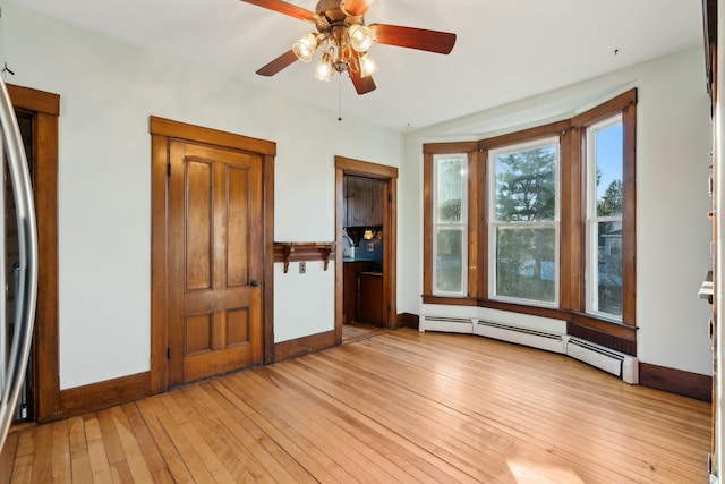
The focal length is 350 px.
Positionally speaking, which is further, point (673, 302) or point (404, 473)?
point (673, 302)

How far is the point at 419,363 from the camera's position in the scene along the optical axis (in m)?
3.70

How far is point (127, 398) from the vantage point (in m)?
2.79

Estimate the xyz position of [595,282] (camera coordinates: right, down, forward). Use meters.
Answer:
(2.49, 0.44, 3.78)

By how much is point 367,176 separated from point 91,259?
316 cm

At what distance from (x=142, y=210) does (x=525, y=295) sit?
4250 millimetres

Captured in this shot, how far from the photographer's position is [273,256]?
145 inches

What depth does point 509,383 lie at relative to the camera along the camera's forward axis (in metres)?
3.19

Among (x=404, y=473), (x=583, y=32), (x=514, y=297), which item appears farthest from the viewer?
(x=514, y=297)

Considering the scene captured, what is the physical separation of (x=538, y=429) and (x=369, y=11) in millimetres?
3064

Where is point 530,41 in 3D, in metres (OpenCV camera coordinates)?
(1.31, -1.56, 2.75)

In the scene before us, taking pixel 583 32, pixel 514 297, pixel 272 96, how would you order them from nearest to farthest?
1. pixel 583 32
2. pixel 272 96
3. pixel 514 297

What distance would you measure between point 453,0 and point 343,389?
3.03 meters

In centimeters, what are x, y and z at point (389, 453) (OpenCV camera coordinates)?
(16, 130, 216)

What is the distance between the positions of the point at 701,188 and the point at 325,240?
3440 mm

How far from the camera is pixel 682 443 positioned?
2.26 metres

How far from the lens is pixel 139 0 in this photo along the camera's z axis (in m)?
2.29

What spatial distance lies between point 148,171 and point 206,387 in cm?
190

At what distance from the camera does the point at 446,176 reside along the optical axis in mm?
4996

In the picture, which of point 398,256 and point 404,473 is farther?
point 398,256

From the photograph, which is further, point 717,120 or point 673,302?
point 673,302

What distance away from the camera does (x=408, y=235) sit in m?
5.15

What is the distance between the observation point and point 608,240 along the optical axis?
3.63 m
